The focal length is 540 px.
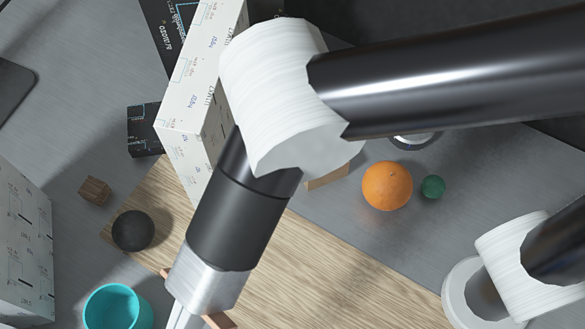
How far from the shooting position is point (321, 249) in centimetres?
87.3

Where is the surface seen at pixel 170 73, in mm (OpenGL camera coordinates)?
(-212, 158, -944)

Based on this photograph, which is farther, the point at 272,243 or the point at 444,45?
the point at 272,243

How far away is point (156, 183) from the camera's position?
3.041 feet

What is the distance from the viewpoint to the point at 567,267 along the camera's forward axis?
0.56 meters

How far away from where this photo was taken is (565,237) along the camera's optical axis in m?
0.55

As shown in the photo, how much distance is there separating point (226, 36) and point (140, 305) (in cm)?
39.3

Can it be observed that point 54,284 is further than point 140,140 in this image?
No

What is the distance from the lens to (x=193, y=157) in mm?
682

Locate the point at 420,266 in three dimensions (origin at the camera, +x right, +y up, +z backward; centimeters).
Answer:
(20.3, -16.2, -86.2)

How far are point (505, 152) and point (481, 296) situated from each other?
0.31 m

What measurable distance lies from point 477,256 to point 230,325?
0.48m

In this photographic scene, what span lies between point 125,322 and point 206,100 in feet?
1.31

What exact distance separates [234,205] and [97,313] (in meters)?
0.47

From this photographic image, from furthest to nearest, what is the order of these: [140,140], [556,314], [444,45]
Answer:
[140,140], [556,314], [444,45]

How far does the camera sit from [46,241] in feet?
2.83

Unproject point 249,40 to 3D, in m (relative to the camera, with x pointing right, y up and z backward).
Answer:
(-0.035, 0.099, -0.436)

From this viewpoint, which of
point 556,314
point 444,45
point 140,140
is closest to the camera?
point 444,45

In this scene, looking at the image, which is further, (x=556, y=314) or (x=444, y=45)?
(x=556, y=314)

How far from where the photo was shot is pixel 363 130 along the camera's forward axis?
413 millimetres

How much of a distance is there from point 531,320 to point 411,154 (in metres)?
0.32

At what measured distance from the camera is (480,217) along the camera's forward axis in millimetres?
895

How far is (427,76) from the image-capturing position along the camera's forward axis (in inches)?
14.70
